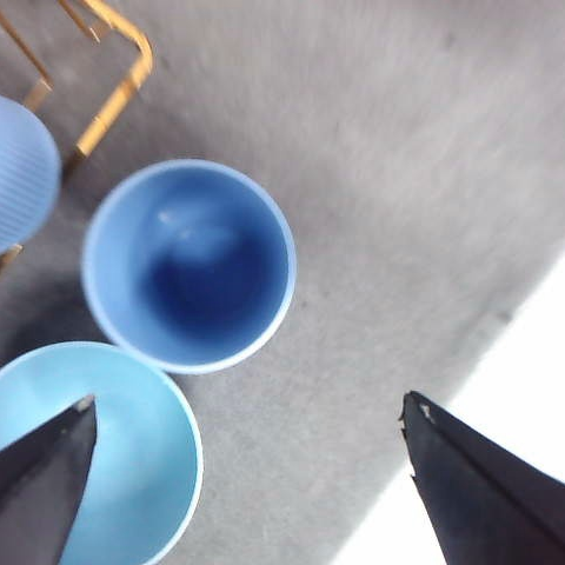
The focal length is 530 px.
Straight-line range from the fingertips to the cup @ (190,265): 20.3 cm.
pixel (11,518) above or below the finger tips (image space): Below.
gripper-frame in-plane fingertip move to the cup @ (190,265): Left 3.8 cm, down 3.1 cm.
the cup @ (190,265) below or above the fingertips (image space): Above.
